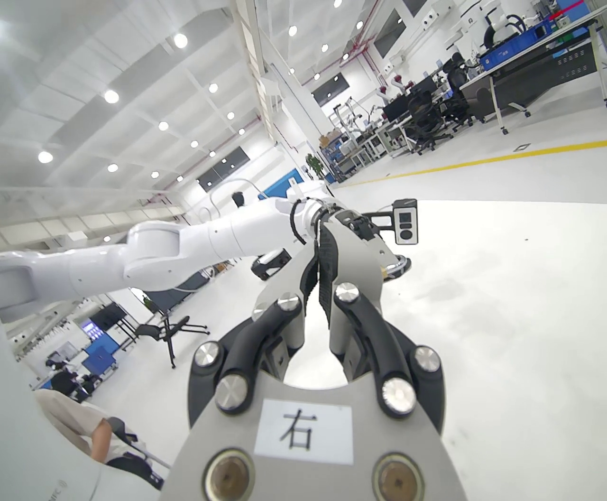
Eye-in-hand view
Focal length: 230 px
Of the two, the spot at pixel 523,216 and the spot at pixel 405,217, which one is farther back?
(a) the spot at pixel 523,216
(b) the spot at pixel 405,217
a
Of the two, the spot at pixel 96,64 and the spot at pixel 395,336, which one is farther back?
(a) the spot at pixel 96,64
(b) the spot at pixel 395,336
a
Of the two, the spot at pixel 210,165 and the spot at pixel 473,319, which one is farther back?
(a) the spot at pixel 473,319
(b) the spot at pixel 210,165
b
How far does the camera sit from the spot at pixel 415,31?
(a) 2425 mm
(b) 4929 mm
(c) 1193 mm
b
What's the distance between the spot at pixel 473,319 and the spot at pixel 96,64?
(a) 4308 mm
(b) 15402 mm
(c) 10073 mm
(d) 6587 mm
a
